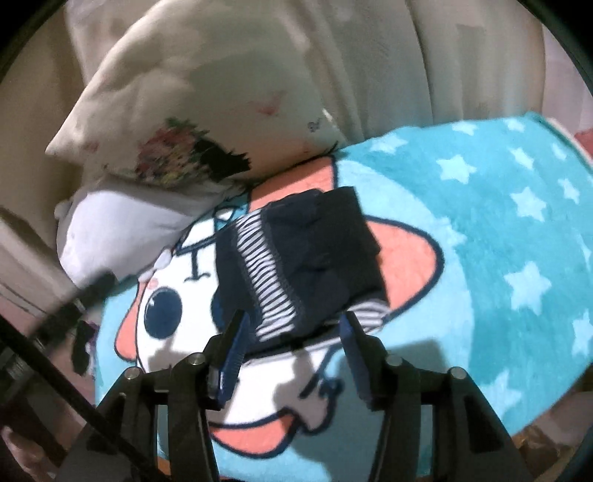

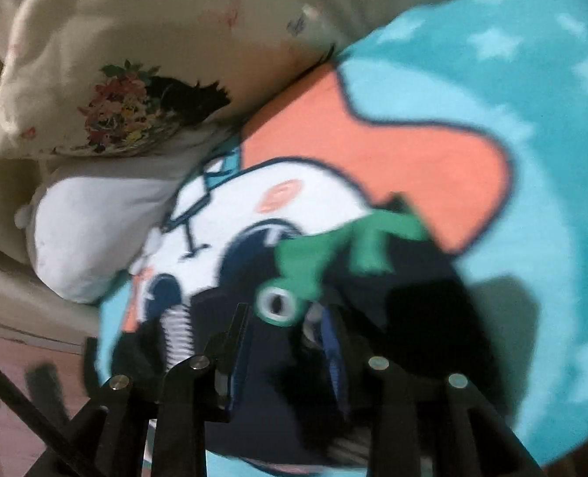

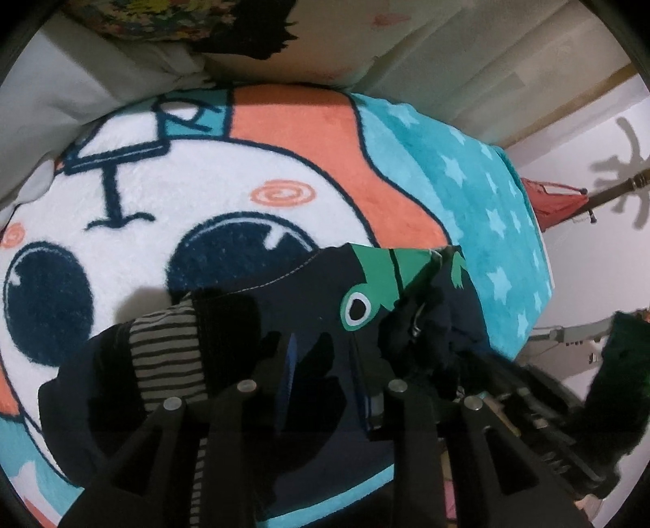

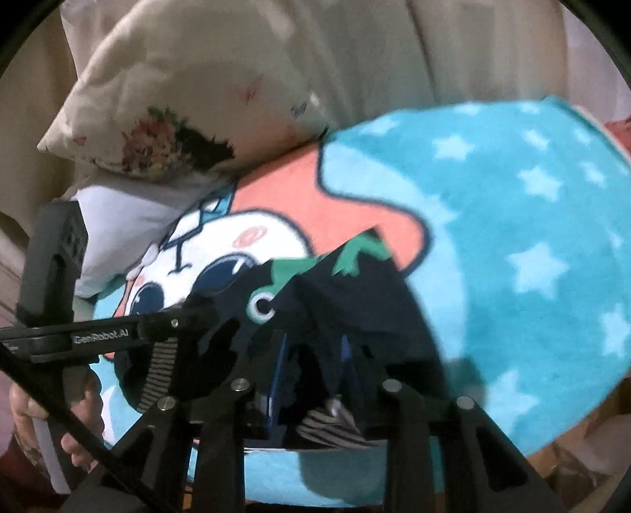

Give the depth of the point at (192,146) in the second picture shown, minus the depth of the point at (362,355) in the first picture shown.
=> 22.7 centimeters
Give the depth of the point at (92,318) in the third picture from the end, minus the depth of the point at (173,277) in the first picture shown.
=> 11.2 centimeters
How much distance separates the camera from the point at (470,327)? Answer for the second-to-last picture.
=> 16.7 centimeters
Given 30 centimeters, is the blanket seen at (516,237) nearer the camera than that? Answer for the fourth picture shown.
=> Yes
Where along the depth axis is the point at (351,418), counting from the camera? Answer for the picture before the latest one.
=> 13.8 centimeters
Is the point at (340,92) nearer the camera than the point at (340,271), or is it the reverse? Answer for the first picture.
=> The point at (340,271)
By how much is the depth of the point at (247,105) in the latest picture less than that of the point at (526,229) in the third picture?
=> 17.3 centimeters
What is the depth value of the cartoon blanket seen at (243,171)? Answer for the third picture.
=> 16.3 centimeters
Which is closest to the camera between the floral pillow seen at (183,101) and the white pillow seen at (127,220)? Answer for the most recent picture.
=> The floral pillow
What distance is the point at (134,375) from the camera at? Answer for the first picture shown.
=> 6.2 centimeters
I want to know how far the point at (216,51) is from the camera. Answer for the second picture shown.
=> 18.4 centimeters
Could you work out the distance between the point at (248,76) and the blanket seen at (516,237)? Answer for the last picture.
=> 29.5 centimeters
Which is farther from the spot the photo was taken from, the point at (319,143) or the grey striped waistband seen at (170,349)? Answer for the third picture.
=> The point at (319,143)
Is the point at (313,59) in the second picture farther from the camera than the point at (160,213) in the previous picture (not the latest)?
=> Yes
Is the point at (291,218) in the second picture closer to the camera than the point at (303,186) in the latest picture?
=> Yes
